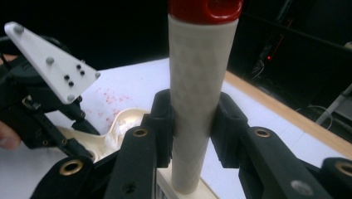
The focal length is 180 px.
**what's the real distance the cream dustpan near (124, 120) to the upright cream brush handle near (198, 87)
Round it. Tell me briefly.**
Around 25cm.

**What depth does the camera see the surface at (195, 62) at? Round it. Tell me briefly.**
About 6cm.

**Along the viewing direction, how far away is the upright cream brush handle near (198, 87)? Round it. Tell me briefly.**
Depth: 7cm.

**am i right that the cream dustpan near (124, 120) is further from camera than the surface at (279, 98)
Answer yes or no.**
no

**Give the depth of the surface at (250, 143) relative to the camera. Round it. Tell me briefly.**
About 7cm from the camera.

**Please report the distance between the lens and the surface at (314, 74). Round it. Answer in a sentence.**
I'd say 147cm.

